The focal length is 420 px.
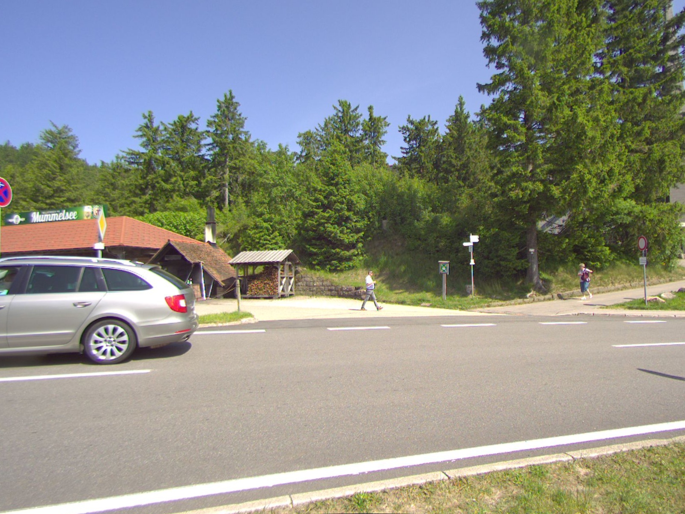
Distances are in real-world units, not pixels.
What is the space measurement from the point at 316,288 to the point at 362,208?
6.99m

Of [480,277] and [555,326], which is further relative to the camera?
[480,277]

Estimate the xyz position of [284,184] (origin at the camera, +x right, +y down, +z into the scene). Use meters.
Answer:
(-4.34, -5.23, 32.00)

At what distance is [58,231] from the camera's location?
31.3m

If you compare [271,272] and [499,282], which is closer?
[499,282]

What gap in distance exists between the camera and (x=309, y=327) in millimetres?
9703

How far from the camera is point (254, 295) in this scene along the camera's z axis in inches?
1035

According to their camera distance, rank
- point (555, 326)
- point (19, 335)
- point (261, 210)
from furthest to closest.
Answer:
1. point (261, 210)
2. point (555, 326)
3. point (19, 335)

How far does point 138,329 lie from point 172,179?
6040 centimetres

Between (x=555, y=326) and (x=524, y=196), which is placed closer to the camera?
(x=555, y=326)

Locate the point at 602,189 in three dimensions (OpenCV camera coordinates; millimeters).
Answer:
(11534, -2902, 18036)

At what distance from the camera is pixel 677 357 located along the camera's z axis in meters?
6.33

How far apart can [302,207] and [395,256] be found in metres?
7.01

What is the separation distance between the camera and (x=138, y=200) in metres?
62.4

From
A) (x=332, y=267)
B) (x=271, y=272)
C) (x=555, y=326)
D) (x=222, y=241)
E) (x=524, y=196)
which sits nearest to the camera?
(x=555, y=326)

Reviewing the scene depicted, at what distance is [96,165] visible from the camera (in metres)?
74.5

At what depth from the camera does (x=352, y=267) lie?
2769cm

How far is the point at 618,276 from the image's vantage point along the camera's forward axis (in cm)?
2279

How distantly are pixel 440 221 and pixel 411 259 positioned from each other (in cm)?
413

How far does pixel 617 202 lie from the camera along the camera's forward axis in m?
21.1

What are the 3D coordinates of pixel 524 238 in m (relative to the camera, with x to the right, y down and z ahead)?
(9.69, -0.94, 21.85)

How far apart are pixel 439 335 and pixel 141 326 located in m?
5.40

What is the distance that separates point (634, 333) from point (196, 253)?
82.1 ft
